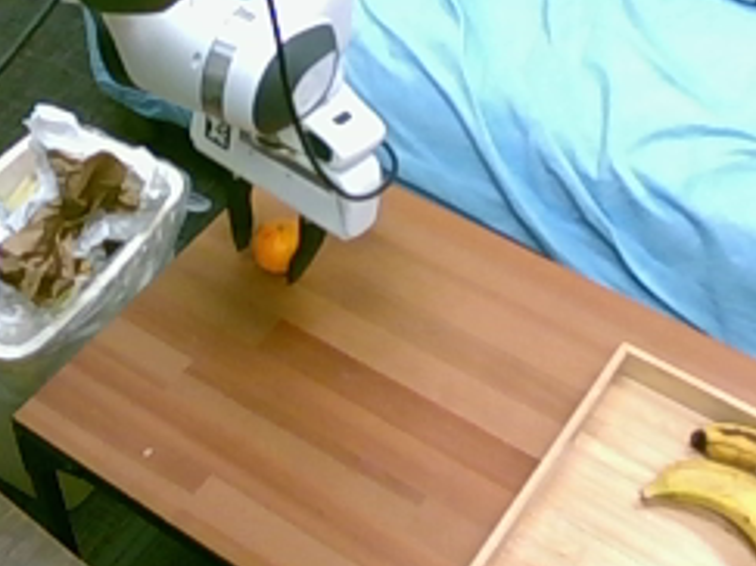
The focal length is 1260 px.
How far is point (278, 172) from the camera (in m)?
1.138
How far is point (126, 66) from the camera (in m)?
0.983
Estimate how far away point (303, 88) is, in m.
0.955
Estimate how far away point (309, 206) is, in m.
1.130
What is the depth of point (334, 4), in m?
1.001
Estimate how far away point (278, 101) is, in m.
0.950
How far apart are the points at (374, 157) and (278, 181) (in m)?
0.098
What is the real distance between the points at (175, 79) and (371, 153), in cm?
20.9
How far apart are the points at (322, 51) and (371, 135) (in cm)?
13.4
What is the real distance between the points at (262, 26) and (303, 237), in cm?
26.9
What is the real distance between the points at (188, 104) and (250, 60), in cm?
7.1
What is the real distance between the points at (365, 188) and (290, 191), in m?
0.079
